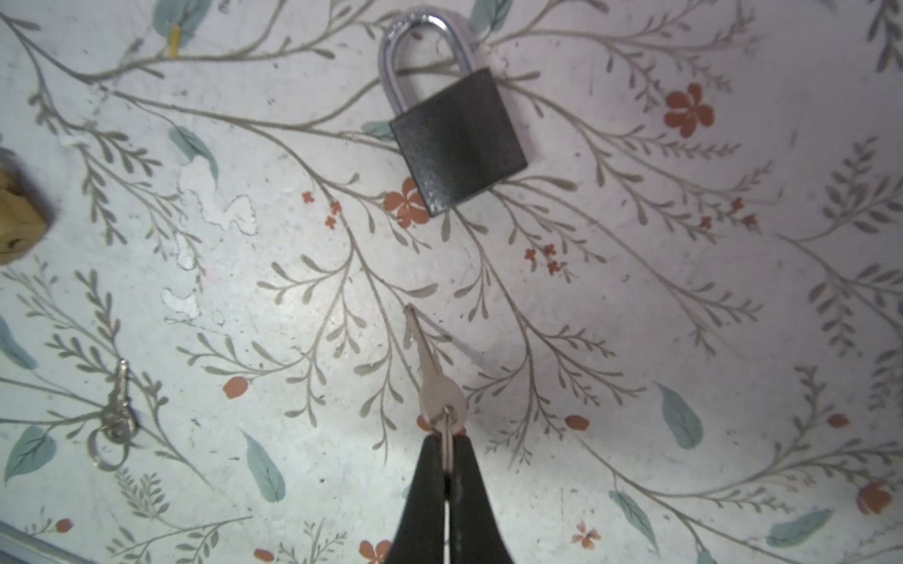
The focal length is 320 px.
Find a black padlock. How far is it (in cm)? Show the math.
Position in the image: (456, 137)
Opposite edges: (390, 125), (494, 82)
Size in the image = sqrt((494 - 390)^2 + (125 - 82)^2) = 113 px
Actual size: about 3.1 cm
Distance = focal length * actual size / size in the image = 320 * 3.1 / 113 = 8.8 cm
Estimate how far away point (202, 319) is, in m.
0.114
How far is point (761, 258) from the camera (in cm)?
10.0
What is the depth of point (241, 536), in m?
0.129
